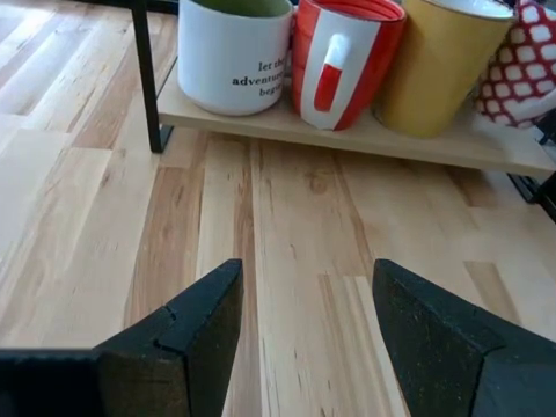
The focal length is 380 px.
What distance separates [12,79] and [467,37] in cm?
46.3

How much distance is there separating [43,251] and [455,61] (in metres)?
0.35

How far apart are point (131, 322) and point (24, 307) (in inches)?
2.66

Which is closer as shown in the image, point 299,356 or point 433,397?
point 433,397

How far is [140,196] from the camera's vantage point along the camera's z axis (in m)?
0.32

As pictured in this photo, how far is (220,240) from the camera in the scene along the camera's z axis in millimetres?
301

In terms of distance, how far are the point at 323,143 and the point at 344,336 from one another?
0.591ft

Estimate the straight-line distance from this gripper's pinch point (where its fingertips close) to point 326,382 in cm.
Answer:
15.4

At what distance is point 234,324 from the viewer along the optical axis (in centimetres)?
9.0

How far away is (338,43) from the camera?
0.28m

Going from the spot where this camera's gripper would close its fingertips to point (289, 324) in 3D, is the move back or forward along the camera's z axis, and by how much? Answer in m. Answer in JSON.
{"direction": "forward", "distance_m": 0.149}

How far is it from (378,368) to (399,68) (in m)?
0.25

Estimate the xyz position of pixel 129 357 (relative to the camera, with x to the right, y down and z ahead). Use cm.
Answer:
(-1.6, 1.6, 3.9)

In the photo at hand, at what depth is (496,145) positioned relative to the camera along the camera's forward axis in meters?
0.39

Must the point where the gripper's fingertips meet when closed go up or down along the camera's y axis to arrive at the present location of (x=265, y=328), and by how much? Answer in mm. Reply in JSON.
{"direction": "down", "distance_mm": 61}

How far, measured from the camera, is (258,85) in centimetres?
32.6

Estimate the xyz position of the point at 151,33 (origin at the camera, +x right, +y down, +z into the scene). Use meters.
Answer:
(-0.190, -0.264, 0.563)

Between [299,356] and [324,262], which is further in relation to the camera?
[324,262]

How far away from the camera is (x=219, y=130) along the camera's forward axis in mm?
349

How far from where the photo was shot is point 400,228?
343 millimetres

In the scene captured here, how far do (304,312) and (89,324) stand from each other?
5.55 inches

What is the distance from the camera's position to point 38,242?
0.27m

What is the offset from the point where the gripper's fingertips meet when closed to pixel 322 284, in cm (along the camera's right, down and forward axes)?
(2.4, 3.8, 17.7)

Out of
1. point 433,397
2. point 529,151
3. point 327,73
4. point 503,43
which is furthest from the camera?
point 529,151

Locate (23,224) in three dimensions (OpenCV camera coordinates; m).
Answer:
(-0.192, 0.012, 0.281)

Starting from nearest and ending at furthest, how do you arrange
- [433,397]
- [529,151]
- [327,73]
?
1. [433,397]
2. [327,73]
3. [529,151]
